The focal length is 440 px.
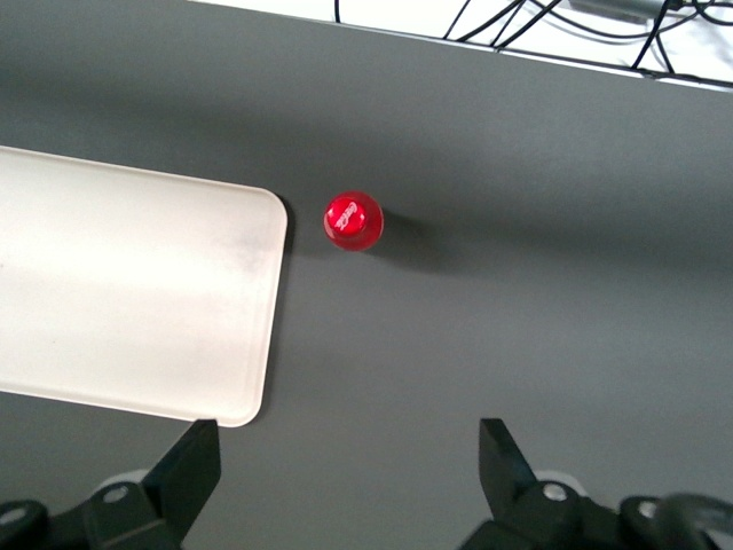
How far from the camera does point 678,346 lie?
49.4 cm

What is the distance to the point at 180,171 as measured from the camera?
476mm

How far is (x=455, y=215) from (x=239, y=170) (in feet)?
0.783

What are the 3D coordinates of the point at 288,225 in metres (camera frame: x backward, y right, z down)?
(-0.481, -0.091, -0.055)

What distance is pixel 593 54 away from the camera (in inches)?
18.60

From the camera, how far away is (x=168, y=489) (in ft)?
0.353

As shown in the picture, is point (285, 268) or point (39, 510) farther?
point (285, 268)

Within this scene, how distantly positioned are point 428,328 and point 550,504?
400 mm

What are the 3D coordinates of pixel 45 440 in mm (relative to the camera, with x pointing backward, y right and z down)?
(-496, -371, 187)

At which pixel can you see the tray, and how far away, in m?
(126, 288), 0.484 m

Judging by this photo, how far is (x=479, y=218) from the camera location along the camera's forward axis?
0.481 meters

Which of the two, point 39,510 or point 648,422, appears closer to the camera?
point 39,510

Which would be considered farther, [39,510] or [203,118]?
[203,118]

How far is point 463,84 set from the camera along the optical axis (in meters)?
0.470

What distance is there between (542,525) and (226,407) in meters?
0.464

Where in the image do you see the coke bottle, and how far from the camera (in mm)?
(353, 222), 303 mm

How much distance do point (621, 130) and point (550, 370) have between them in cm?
27.5

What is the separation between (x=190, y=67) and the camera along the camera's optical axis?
1.534 ft

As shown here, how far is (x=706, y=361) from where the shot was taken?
0.496 m
